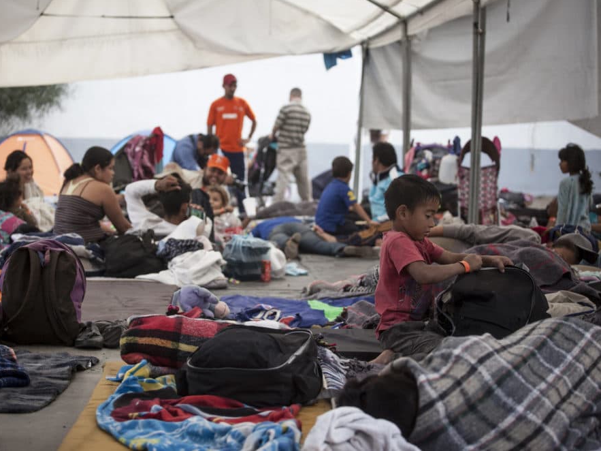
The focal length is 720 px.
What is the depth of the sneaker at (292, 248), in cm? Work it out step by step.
Edge pixels: (293, 234), (293, 260)
Physical size parallel to the image plane ~ 27.1 cm
Size in the image = 260 - 234 = 26 px
Depth = focal length * physical size / size in the image = 720 * 27.1 / 26 = 750.5 cm
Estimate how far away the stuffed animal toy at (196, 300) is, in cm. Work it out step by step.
Edge pixels: (171, 298), (229, 309)
Physical size parallel to the image plane ~ 36.2 cm
Size in the image = sqrt((229 - 171)**2 + (309 - 298)**2) = 59 px
Depth = focal length * physical size / size in the image = 720 * 36.2 / 59 = 441.8 cm
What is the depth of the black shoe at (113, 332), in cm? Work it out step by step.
Edge pixels: (95, 324), (127, 324)
Physical size parallel to the image plane ~ 17.3 cm
Size in the image = 127 - 95 = 32 px
Depth = focal length * physical size / size in the image = 720 * 17.3 / 32 = 389.2 cm
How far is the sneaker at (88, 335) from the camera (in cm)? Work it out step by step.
Edge pixels: (74, 340), (103, 340)
Physical size parallel to the image plane ~ 15.1 cm
Size in the image = 103 - 74 = 29 px
Depth = focal length * physical size / size in the image = 720 * 15.1 / 29 = 374.9 cm
